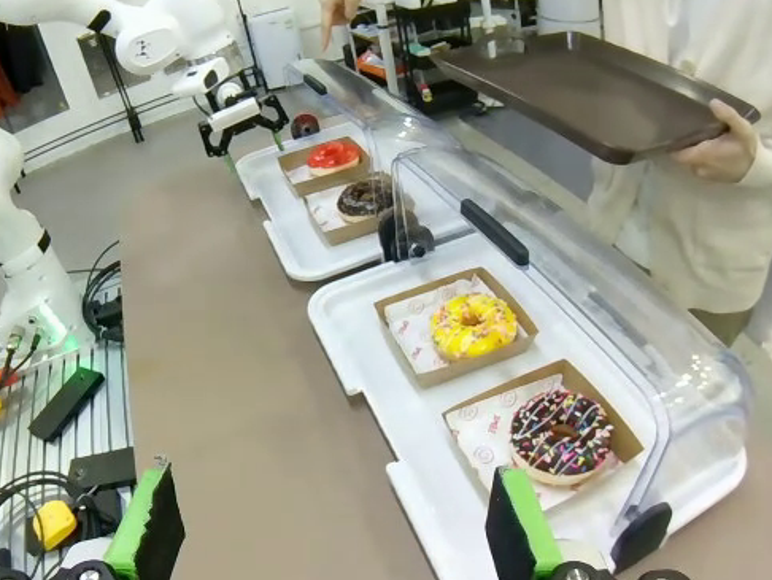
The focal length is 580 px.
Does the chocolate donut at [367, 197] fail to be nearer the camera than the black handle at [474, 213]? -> Yes
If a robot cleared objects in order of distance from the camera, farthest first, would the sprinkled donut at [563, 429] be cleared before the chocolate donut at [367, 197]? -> No
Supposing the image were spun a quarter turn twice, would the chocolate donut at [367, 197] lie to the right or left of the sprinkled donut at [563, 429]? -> Right
